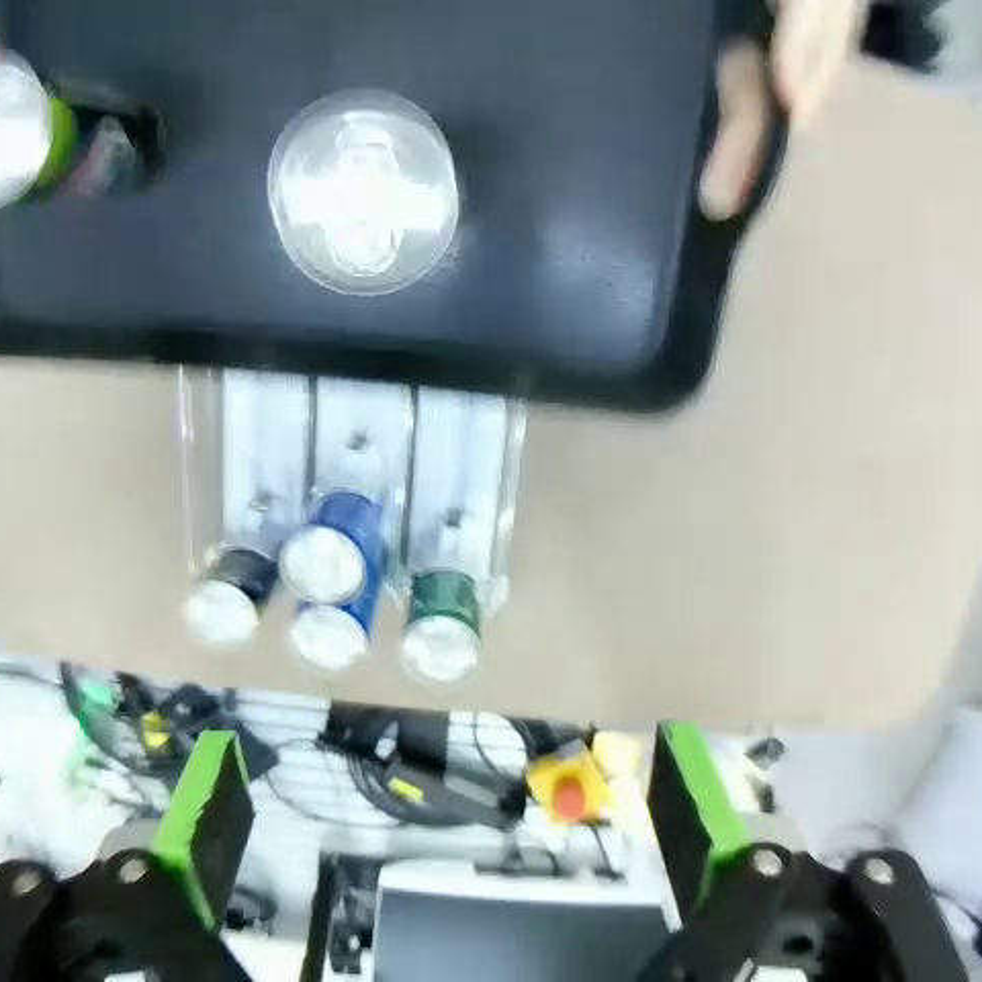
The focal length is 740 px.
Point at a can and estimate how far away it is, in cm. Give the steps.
Position in the image: (326, 561)
Endpoints: (307, 525), (366, 573)
Span in pixels = √((366 - 307)² + (573 - 525)²) = 76 px
True span ≈ 4.5 cm
Distance from the camera = focal length × true span / span in pixels = 740 × 4.5 / 76 = 43.8 cm
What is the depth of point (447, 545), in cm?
57.1
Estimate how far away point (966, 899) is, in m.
1.494
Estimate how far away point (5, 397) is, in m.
0.543
